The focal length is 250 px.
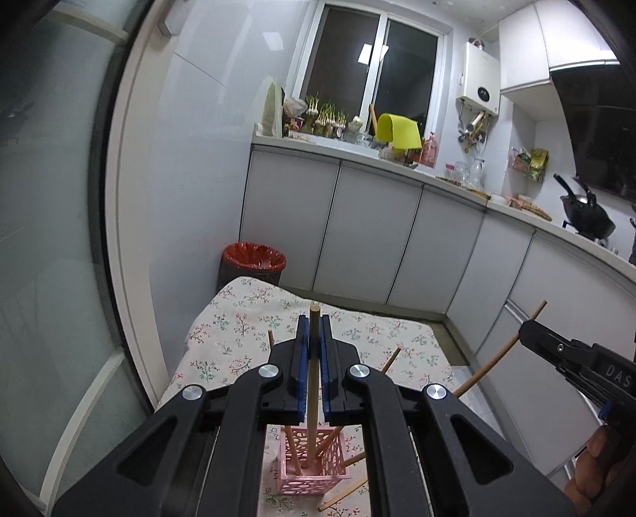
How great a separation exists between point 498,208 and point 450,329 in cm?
71.3

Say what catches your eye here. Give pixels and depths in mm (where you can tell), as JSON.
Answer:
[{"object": "floral table", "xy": [238, 341], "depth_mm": 478}, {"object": "pink basket", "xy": [313, 473], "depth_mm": 254}, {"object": "wooden chopstick", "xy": [313, 370]}]

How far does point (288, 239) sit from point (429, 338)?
751 mm

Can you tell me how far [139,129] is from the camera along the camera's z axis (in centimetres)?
18.1

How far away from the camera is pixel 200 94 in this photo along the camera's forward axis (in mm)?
443

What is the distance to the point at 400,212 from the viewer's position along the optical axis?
106.4cm

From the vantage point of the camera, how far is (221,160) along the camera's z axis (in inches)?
28.12

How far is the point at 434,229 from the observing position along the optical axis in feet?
3.56

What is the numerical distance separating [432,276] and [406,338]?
703mm

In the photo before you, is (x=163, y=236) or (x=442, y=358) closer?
(x=163, y=236)

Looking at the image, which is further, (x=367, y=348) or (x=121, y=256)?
(x=367, y=348)

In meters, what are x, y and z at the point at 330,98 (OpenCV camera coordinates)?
(0.117, -1.149, 1.432)

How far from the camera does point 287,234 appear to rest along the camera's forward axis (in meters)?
1.12

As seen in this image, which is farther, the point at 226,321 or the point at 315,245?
the point at 315,245

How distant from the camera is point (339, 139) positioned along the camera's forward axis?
147.7 centimetres

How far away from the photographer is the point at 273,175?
1.02 m

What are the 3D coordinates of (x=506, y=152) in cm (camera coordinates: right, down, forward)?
(127.1, -72.5, 111.5)

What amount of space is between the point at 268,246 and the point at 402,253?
25.28 inches
